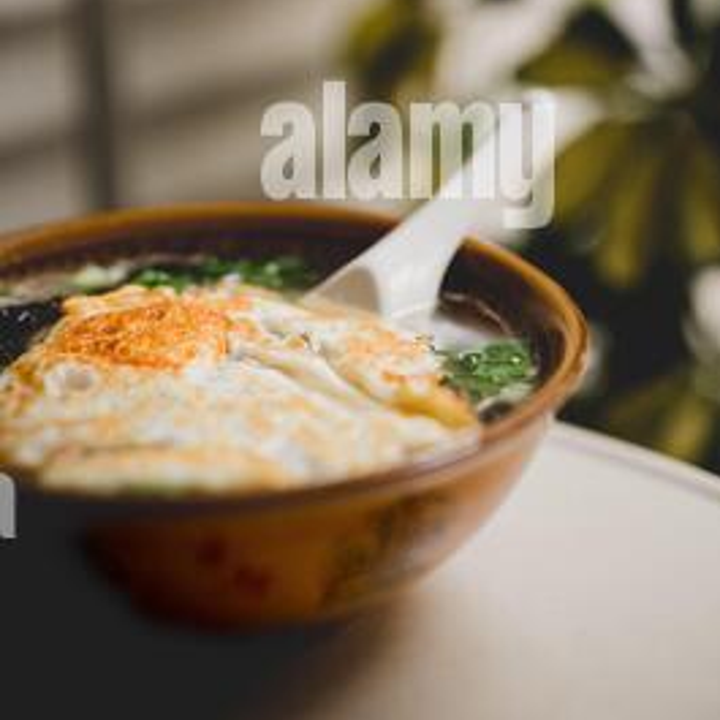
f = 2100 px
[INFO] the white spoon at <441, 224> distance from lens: 577 mm
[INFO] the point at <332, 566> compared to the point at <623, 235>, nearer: the point at <332, 566>
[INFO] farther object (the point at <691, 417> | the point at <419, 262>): the point at <691, 417>
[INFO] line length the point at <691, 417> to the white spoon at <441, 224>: 271 mm
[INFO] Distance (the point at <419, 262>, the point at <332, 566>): 115 mm
